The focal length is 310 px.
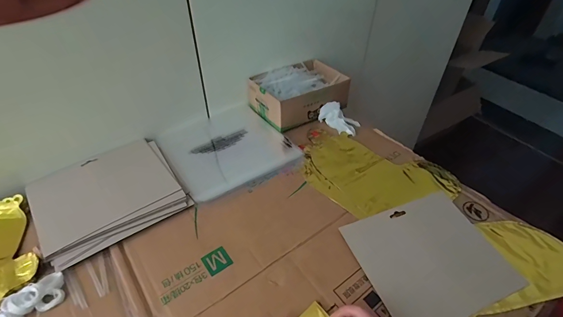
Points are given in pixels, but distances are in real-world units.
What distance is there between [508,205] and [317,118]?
2071 mm

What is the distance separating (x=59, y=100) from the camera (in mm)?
648

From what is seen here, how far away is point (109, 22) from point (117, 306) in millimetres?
575

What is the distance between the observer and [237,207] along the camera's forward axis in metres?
0.493

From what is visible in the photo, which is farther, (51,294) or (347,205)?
(347,205)

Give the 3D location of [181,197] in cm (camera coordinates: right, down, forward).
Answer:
(-15.7, 6.2, 49.2)

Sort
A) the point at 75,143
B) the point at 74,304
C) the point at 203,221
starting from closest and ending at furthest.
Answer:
the point at 74,304, the point at 203,221, the point at 75,143

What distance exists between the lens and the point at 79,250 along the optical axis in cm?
43.0

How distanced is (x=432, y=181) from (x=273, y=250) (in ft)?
1.003

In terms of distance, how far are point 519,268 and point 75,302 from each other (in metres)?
0.586

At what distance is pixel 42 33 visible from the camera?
0.611 meters

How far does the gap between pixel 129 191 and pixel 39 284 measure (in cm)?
28.7

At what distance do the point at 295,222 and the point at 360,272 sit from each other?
0.116 metres

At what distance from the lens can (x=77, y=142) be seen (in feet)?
2.211

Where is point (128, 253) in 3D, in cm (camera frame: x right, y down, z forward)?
(-21.4, 13.2, 43.7)

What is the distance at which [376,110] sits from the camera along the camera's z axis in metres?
1.350

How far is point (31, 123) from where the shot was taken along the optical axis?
0.613 metres

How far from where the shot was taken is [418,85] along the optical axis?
116.5 centimetres

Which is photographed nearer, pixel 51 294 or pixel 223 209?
pixel 51 294

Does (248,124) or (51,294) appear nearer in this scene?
(51,294)

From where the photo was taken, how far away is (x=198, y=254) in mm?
434

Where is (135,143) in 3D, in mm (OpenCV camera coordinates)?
(-343, -36, 735)

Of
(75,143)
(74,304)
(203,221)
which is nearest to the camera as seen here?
(74,304)
